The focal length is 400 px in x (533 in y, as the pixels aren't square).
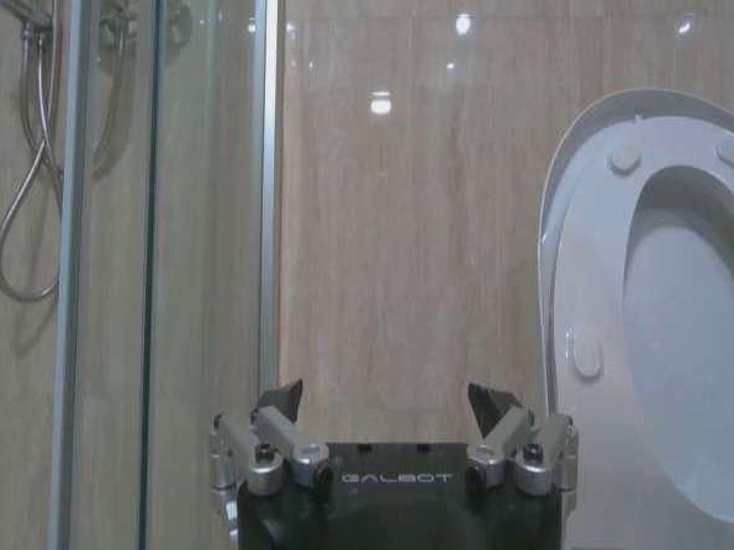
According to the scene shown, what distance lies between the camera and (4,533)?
74.9cm

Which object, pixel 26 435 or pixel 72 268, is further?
pixel 26 435

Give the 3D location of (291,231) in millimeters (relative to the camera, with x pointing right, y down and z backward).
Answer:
(-152, -65, -804)

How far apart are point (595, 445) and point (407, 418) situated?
37.4 cm

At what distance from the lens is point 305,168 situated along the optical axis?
0.817 metres

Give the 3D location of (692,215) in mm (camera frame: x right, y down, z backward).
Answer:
(404, -56, -484)

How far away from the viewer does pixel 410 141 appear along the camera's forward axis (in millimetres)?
809

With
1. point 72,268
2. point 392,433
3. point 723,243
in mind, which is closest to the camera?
point 72,268

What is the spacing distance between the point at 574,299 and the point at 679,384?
5.87 inches

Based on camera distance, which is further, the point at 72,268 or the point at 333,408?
the point at 333,408

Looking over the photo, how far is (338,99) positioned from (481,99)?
29.3cm

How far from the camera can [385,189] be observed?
0.803m

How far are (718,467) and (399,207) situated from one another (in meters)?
0.554

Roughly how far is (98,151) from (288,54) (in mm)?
549

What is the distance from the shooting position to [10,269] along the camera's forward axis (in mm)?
781

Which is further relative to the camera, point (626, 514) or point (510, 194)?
point (510, 194)

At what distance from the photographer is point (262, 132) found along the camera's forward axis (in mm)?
753

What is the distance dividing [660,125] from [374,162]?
0.479 metres

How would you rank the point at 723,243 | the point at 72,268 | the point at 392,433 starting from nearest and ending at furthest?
1. the point at 72,268
2. the point at 723,243
3. the point at 392,433

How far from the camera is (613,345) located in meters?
0.439

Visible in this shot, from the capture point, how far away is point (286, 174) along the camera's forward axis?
0.816 m

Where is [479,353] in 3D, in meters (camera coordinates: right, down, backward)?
(0.211, 0.112, -0.748)

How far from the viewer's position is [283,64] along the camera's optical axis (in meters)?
0.778
